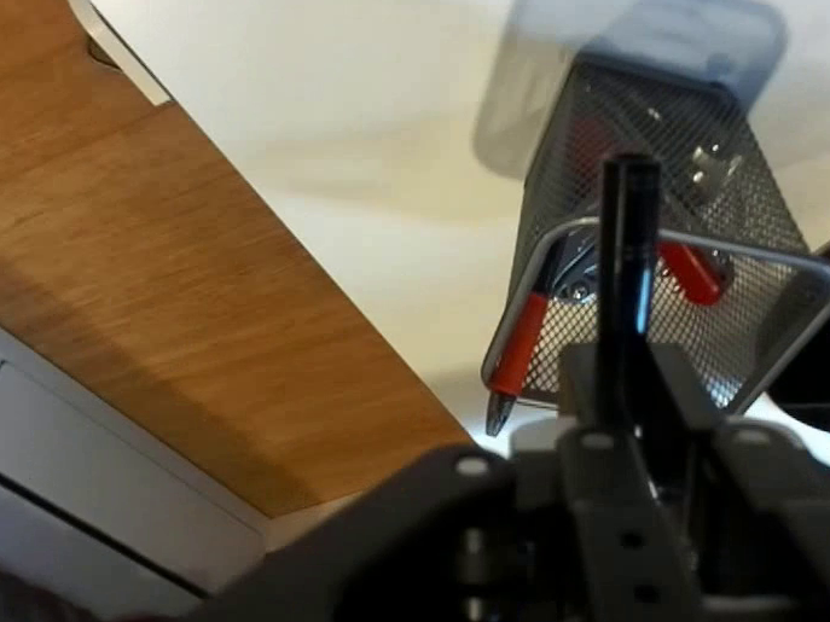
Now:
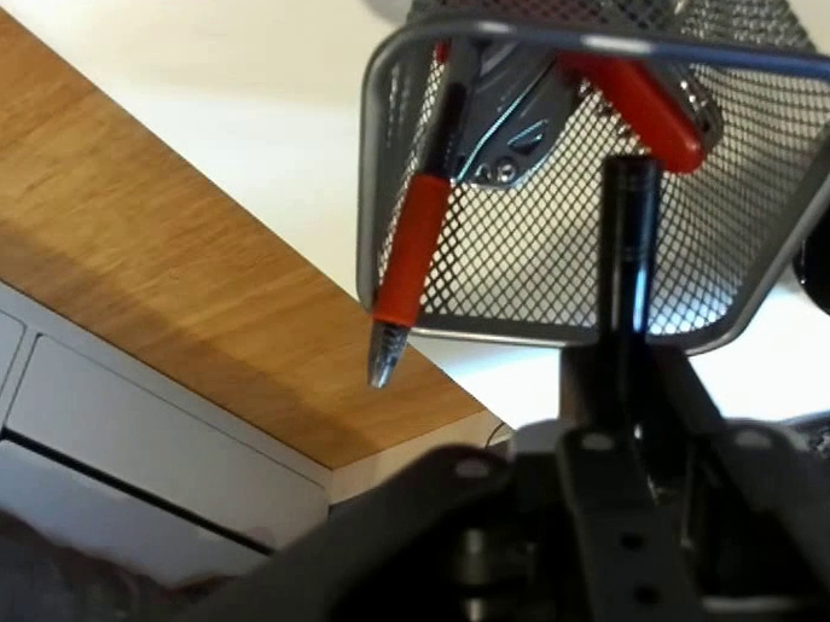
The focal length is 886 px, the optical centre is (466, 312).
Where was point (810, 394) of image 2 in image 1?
hidden
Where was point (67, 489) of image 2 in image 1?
[15, 517]
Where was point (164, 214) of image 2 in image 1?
[147, 257]
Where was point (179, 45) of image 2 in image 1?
[328, 167]
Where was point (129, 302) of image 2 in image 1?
[97, 338]
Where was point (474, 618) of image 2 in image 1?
on the gripper
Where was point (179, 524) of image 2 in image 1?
[120, 561]
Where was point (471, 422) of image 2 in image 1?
hidden
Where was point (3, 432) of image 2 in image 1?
out of view
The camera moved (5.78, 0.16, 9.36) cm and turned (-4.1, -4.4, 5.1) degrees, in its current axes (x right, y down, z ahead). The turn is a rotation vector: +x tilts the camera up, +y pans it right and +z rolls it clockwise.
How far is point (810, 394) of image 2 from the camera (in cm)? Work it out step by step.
In image 1: hidden, so can't triangulate
Depth ≈ 46.7 cm
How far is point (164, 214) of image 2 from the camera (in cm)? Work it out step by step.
In image 1: (147, 257)
Lens distortion: small
Without the rotation = (147, 257) rotated by (4.1, 4.4, -5.1) degrees = (214, 220)
Parallax in x = 214 − 164 = 50 px
Pixels from centre = 214 − 466 = -252 px
Depth = (focal length × move right − pixels from centre × move ahead) ÷ parallax = (886 × 5.78 − (-252) × 9.36) ÷ 50 = (5121.08 − (-2358.72)) ÷ 50 = 7479.8 ÷ 50 = 149.6 cm
